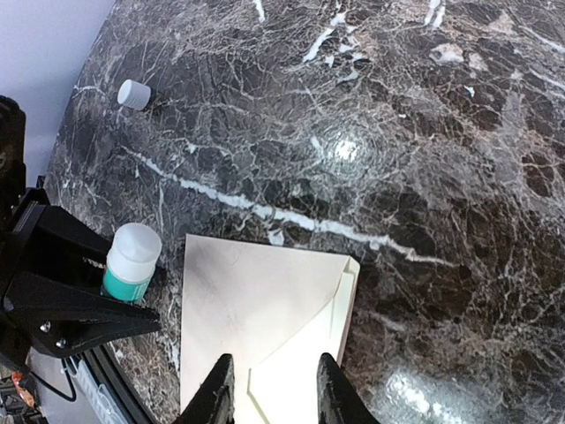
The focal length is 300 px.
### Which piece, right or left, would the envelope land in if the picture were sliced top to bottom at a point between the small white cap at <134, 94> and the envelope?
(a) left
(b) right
b

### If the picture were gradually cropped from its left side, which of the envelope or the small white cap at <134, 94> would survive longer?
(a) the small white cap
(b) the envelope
b

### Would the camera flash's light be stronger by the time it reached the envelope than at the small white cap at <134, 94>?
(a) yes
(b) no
a

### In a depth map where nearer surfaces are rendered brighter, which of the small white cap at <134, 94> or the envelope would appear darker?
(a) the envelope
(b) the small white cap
b

